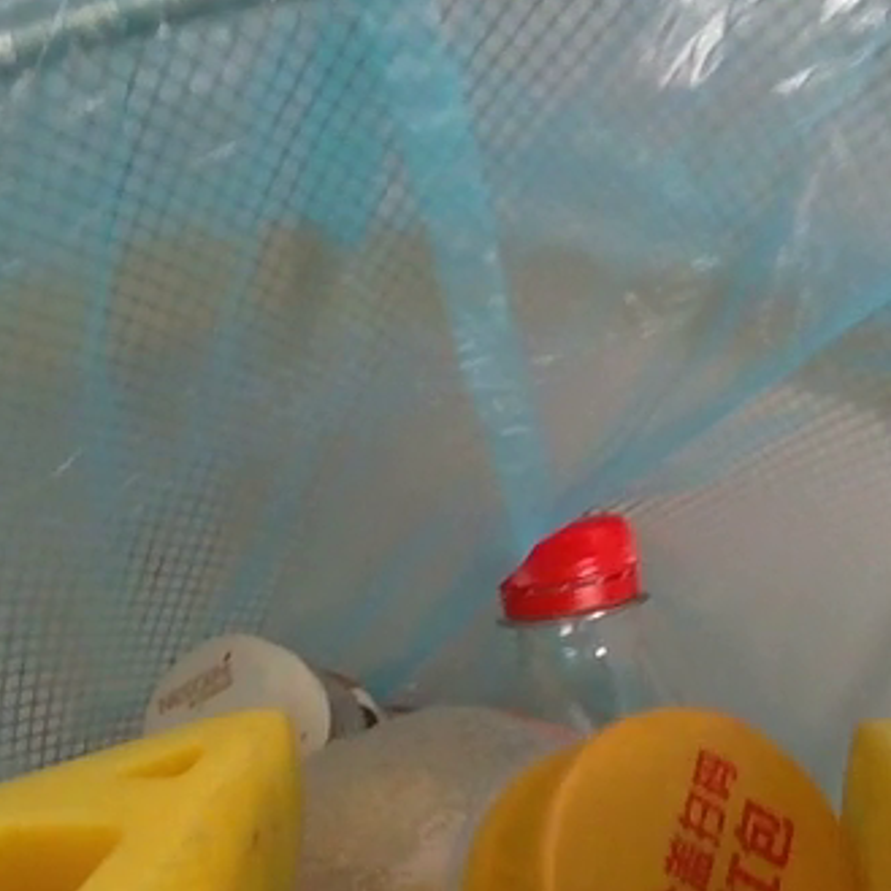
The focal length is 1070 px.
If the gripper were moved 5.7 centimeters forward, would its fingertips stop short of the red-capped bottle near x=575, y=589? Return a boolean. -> True
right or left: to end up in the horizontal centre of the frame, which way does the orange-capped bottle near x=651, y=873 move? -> left
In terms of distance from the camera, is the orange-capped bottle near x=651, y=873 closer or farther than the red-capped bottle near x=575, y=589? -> closer
